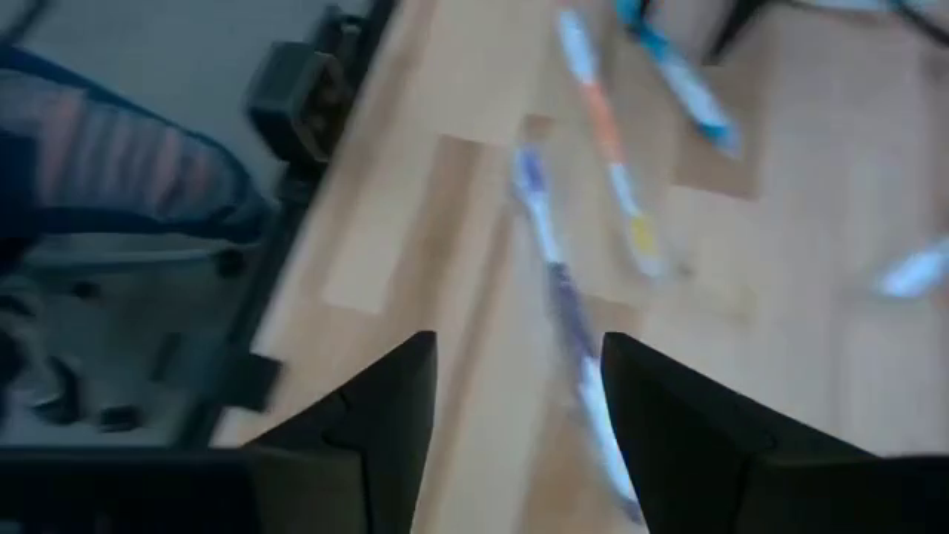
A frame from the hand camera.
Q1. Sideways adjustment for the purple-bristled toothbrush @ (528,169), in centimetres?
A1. Right 1.9 cm

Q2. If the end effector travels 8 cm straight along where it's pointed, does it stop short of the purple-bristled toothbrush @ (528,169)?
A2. Yes

